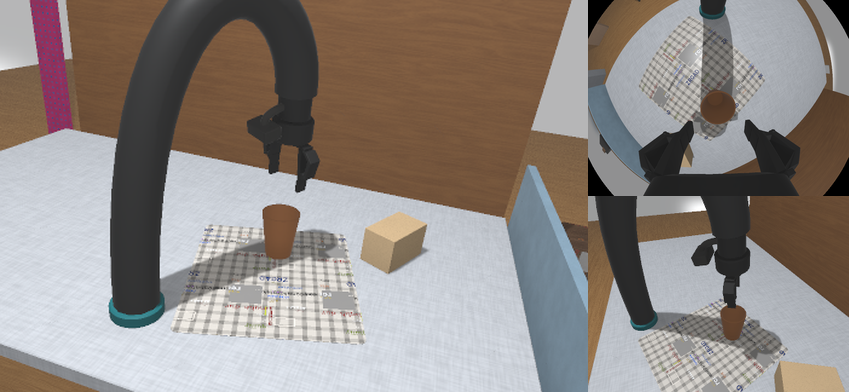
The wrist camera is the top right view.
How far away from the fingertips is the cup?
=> The distance separating the cup from the fingertips is 15.3 centimeters.
